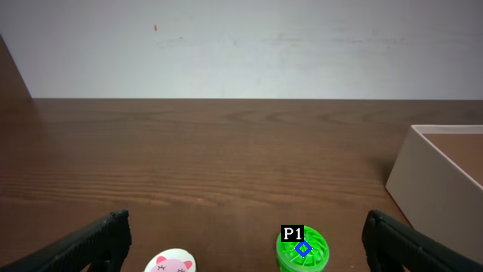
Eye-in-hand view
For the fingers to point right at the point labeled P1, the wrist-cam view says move down.
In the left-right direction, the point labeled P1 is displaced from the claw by fifty-nine millimetres right.
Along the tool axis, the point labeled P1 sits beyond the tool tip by ninety-six millimetres.
